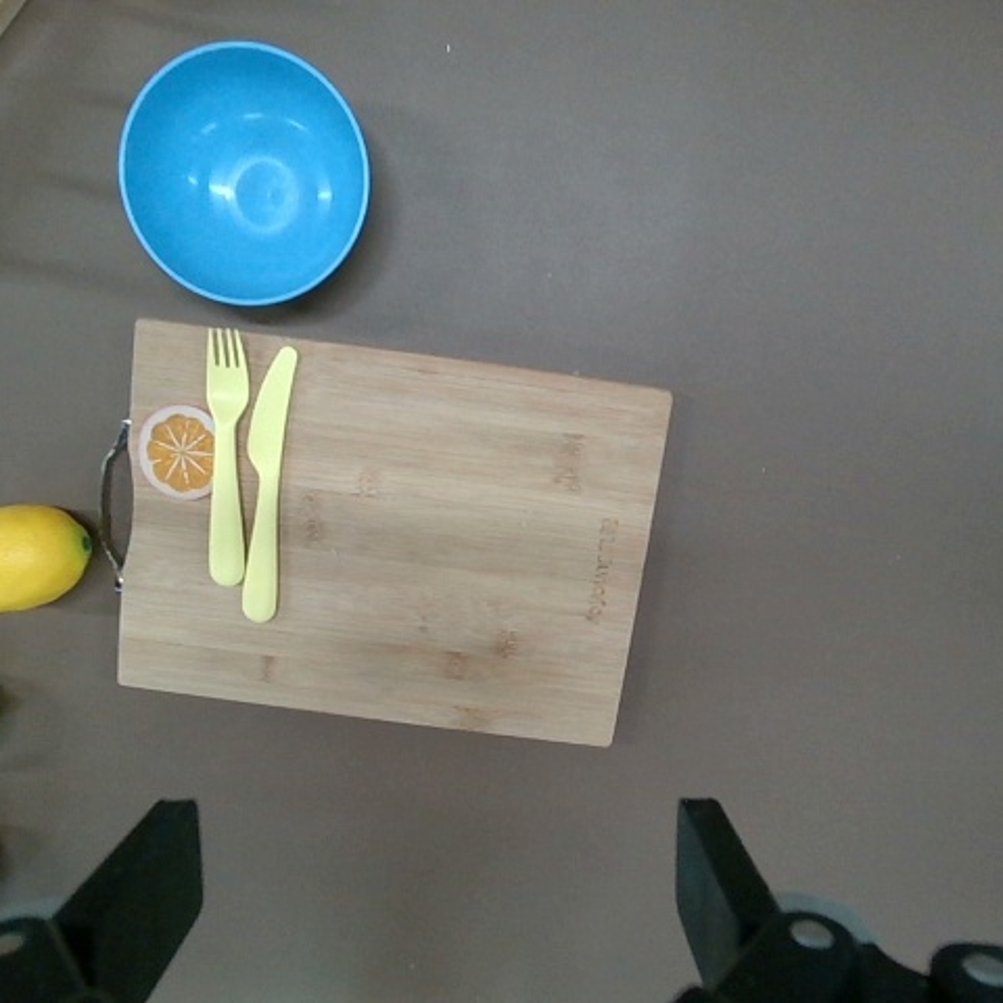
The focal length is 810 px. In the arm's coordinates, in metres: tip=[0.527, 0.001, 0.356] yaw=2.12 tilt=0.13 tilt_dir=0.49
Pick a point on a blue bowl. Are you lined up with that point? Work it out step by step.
Blue bowl: at (245, 166)
Where the gripper would land: (478, 487)
Gap right in the picture ≈ -0.132 m
Gap up in the picture ≈ 0.192 m
Picture right, in the arm's axes = (cos(yaw), sin(yaw)) = (cos(2.12), sin(2.12)) = (-0.522, 0.853)
Picture up, in the arm's axes = (-sin(yaw), cos(yaw)) = (-0.853, -0.522)
Move = gap right × picture right + gap up × picture up = -0.132 × (-0.522, 0.853) + 0.192 × (-0.853, -0.522) = (-0.095, -0.213) m
Goal = tip + move = (0.527, 0.001) + (-0.095, -0.213) = (0.432, -0.212) m
Length of the move = √((-0.095)² + (-0.213)²) = 0.233 m
Lined up (within 0.02 m)? 0.233 ≥ 0.02, so no
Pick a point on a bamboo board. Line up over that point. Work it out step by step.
Bamboo board: at (444, 544)
Where the gripper would land: (478, 487)
Gap right in the picture ≈ -0.023 m
Gap up in the picture ≈ -0.036 m
Picture right, in the arm's axes = (cos(yaw), sin(yaw)) = (cos(2.12), sin(2.12)) = (-0.522, 0.853)
Picture up, in the arm's axes = (-sin(yaw), cos(yaw)) = (-0.853, -0.522)
Move = gap right × picture right + gap up × picture up = -0.023 × (-0.522, 0.853) + (-0.036) × (-0.853, -0.522) = (0.043, -0.001) m
Goal = tip + move = (0.527, 0.001) + (0.043, -0.001) = (0.570, 0.000) m
Length of the move = √(0.043² + (-0.001)²) = 0.043 m
Lined up before moving (within 0.02 m)? 0.043 ≥ 0.02, so no
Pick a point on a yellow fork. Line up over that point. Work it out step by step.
Yellow fork: at (228, 458)
Where the gripper would land: (478, 487)
Gap right in the picture ≈ -0.152 m
Gap up in the picture ≈ 0.022 m
Picture right, in the arm's axes = (cos(yaw), sin(yaw)) = (cos(2.12), sin(2.12)) = (-0.522, 0.853)
Picture up, in the arm's axes = (-sin(yaw), cos(yaw)) = (-0.853, -0.522)
Move = gap right × picture right + gap up × picture up = -0.152 × (-0.522, 0.853) + 0.022 × (-0.853, -0.522) = (0.061, -0.141) m
Goal = tip + move = (0.527, 0.001) + (0.061, -0.141) = (0.588, -0.140) m
Length of the move = √(0.061² + (-0.141)²) = 0.154 m
Lined up before moving (within 0.02 m)? 0.154 ≥ 0.02, so no
